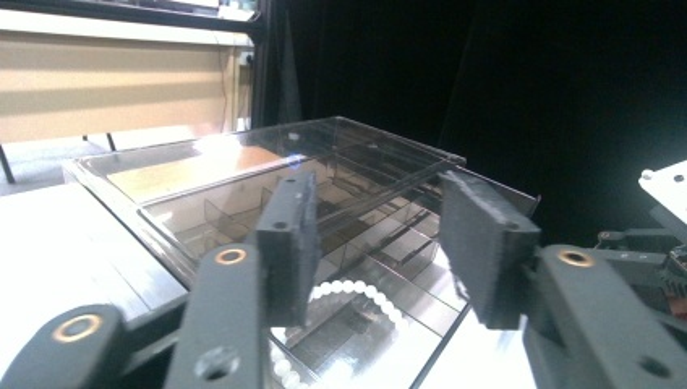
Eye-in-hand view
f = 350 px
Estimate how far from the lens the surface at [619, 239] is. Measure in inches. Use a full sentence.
The distance from the camera to the surface at [619, 239] is 10.0 in.
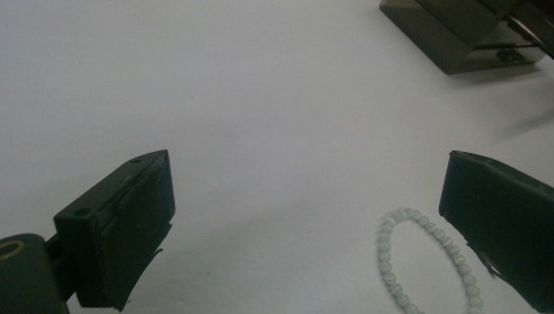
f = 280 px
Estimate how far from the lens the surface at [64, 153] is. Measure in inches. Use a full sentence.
The distance from the camera to the surface at [64, 153] is 5.6 in.
